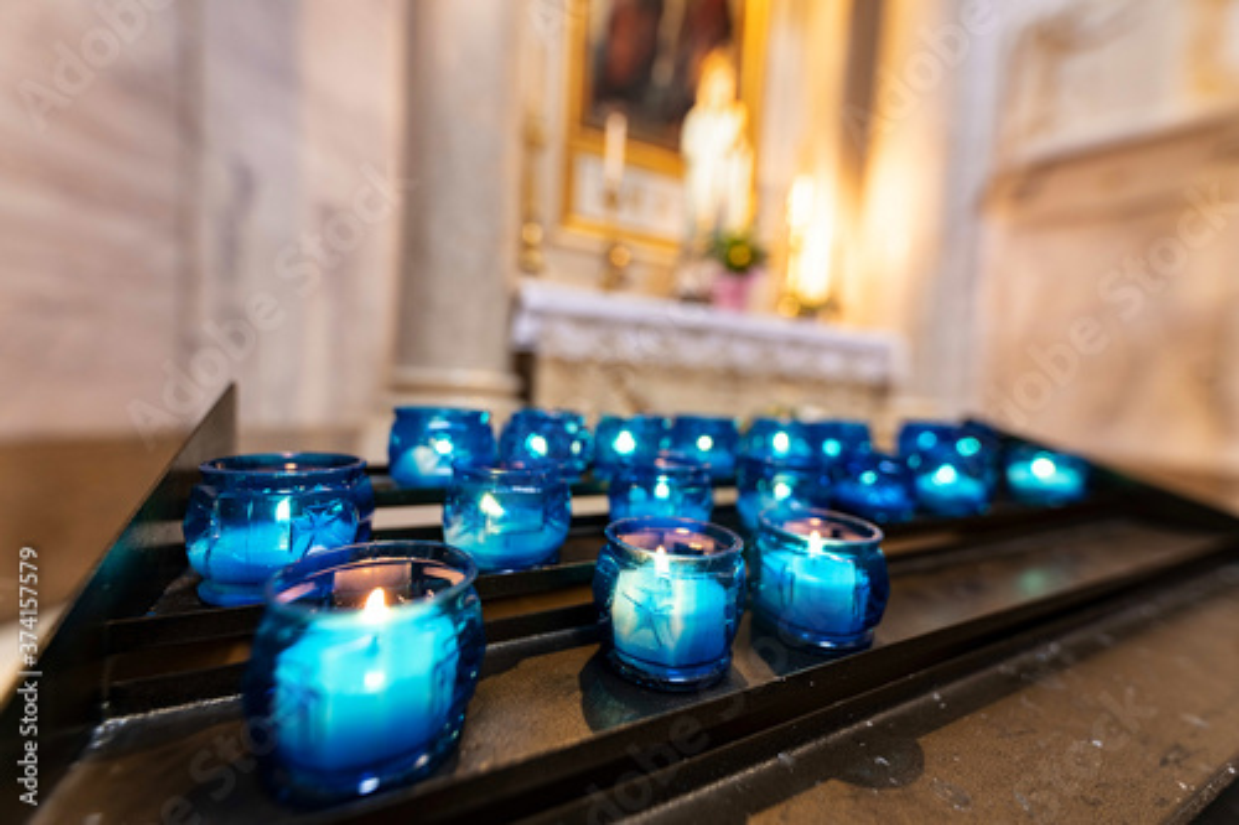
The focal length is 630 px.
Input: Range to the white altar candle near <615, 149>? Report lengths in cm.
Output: The depth is 268.7 centimeters.
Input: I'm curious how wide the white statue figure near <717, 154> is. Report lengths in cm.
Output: About 32.0 centimeters across.
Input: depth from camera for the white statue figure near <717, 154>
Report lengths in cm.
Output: Looks like 278.2 centimeters.
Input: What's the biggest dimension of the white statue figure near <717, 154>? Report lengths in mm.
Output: Somewhere around 885 millimeters.
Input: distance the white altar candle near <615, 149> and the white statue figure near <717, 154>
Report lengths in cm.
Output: About 45.9 centimeters.
